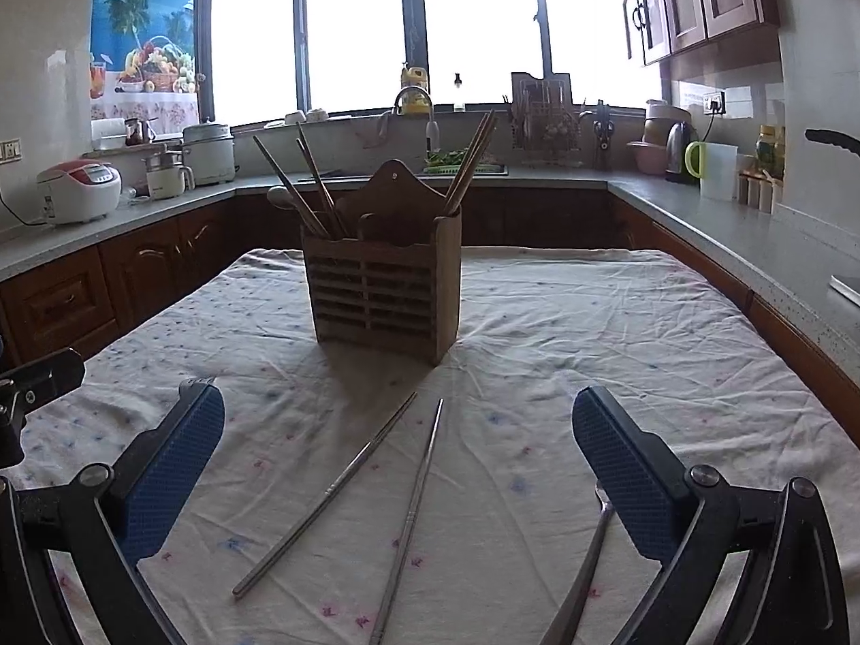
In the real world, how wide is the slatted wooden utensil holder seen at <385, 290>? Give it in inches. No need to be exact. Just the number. 6
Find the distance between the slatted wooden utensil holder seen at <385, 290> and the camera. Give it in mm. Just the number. 393
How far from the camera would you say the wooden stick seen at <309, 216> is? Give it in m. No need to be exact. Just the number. 0.41
